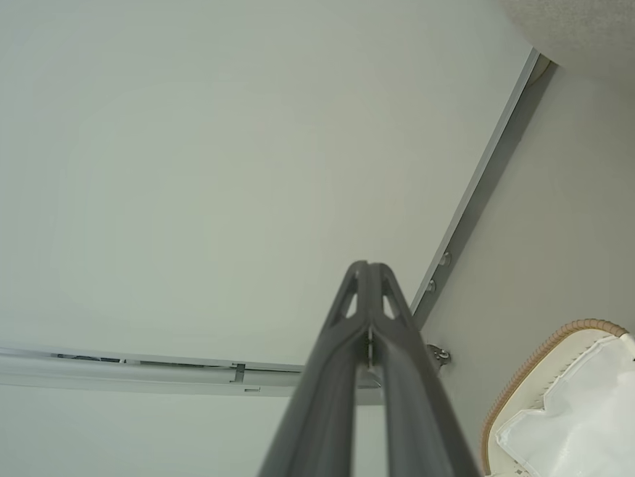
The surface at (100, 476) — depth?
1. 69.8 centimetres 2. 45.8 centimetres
1.
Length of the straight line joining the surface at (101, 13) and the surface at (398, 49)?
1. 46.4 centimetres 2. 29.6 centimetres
1.
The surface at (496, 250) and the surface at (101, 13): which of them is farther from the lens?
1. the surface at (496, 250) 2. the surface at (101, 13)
1.
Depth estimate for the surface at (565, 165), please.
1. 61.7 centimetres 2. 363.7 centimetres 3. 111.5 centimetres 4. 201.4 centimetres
1.
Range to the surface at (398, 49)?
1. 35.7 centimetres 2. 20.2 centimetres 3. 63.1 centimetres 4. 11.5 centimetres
3.
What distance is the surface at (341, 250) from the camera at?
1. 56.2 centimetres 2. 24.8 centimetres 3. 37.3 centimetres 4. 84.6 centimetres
4.
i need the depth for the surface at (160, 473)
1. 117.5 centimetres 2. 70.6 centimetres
2.
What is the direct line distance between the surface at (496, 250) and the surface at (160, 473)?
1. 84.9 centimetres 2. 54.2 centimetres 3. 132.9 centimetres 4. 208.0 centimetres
1.
